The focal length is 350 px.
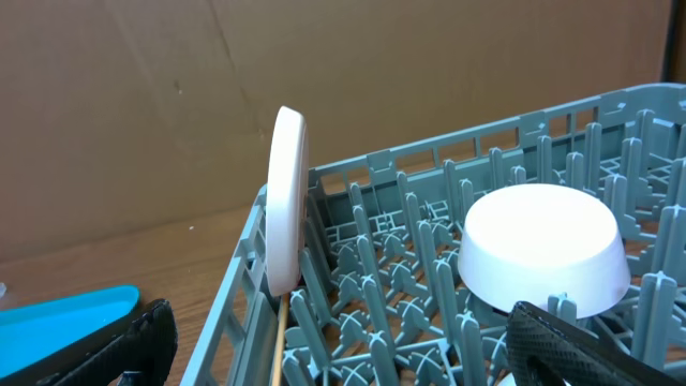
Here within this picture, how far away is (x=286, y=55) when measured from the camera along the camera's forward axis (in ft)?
1.78

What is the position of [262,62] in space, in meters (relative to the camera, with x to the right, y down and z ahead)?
(-0.123, -0.203, 0.548)

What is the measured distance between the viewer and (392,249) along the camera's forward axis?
390mm

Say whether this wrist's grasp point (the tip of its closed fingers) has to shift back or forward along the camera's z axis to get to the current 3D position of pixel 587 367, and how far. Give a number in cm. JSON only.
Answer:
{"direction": "back", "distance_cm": 3.0}

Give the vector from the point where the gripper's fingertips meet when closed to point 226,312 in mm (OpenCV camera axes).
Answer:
(-81, 52, 155)

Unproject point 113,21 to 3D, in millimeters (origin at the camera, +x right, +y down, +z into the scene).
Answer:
(-340, -254, 516)

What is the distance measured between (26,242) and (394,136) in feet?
2.51

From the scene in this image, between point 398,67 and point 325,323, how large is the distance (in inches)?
16.19

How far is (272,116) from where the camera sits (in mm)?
587

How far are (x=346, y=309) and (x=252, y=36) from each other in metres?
0.42

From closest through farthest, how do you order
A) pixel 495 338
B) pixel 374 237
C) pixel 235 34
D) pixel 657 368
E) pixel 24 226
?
1. pixel 657 368
2. pixel 495 338
3. pixel 374 237
4. pixel 235 34
5. pixel 24 226

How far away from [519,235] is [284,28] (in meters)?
0.45

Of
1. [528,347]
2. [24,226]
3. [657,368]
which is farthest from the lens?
[24,226]

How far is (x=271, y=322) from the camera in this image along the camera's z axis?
1.044ft

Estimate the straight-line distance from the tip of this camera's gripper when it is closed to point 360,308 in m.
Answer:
0.26

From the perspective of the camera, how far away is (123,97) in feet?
1.86

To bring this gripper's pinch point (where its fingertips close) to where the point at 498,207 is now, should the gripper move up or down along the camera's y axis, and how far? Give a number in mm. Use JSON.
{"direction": "up", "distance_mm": 22}

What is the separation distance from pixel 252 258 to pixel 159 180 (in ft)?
1.33

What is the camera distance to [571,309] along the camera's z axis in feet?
0.63

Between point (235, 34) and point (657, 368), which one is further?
point (235, 34)

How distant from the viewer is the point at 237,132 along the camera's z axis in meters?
0.60

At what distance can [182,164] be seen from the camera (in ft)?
2.04

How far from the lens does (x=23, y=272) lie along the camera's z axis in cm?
65.6

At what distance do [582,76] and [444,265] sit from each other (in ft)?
1.73

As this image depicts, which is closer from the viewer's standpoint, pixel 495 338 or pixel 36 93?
pixel 495 338

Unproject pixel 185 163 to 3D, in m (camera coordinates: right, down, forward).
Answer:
(-0.276, -0.050, 0.621)
